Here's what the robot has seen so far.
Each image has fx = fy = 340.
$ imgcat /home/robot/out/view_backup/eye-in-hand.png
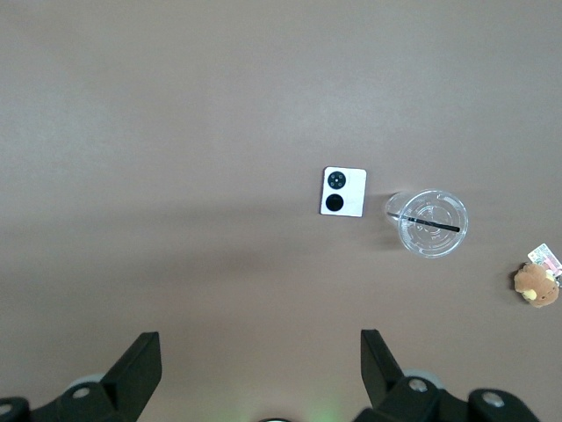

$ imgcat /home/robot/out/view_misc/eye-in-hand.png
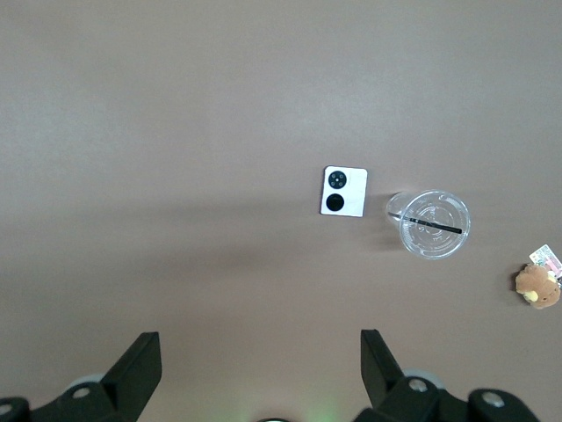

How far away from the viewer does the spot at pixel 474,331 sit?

25.5 inches

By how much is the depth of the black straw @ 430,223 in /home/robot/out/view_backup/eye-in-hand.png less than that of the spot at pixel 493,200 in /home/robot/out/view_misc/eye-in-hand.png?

4.7 inches

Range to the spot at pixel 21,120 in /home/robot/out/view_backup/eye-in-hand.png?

23.9 inches

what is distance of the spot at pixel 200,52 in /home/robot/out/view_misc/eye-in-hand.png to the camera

22.5 inches

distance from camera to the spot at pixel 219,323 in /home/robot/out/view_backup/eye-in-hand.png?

26.1 inches

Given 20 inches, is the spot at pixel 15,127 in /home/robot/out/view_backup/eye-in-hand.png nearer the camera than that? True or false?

false

